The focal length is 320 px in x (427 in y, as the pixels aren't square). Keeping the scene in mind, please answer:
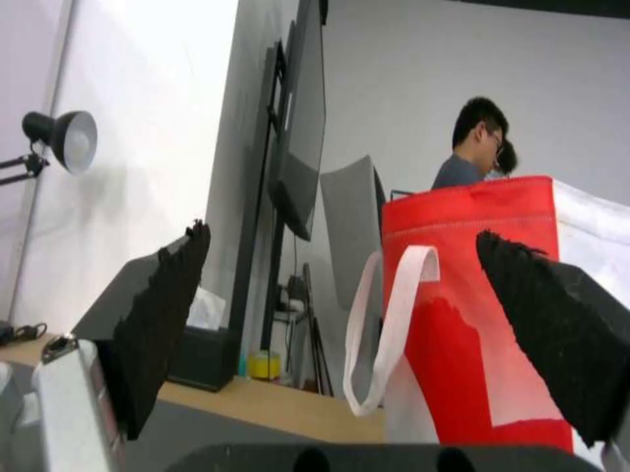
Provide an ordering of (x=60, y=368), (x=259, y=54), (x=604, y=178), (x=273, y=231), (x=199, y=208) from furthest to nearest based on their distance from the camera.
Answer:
1. (x=604, y=178)
2. (x=273, y=231)
3. (x=259, y=54)
4. (x=199, y=208)
5. (x=60, y=368)

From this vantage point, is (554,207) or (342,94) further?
(342,94)

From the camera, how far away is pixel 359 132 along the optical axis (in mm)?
3142

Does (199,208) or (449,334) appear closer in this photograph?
(449,334)

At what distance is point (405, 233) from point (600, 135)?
3588mm

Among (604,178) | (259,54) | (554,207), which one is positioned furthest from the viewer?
(604,178)

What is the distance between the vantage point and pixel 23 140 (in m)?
0.952

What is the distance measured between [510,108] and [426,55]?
2.834ft

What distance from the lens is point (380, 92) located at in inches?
124.24

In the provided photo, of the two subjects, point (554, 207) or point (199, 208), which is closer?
point (554, 207)

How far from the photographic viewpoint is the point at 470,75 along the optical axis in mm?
3041

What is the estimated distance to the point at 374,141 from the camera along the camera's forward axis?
3.110 metres

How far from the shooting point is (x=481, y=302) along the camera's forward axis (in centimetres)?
22.7

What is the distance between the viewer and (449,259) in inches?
9.45

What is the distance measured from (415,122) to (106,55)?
105.25 inches

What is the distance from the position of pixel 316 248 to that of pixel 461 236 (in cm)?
285.3

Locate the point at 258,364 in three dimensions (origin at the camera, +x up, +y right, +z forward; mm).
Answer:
(-365, -214, 1220)

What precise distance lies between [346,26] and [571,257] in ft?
11.446

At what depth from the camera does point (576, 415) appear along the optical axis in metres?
0.082

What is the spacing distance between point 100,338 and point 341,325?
3.037 meters

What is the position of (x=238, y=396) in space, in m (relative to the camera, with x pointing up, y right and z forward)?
(-0.257, -0.164, 0.685)

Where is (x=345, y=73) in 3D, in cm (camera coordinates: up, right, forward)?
(125.1, 31.0, 323.4)

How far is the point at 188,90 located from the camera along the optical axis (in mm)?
940
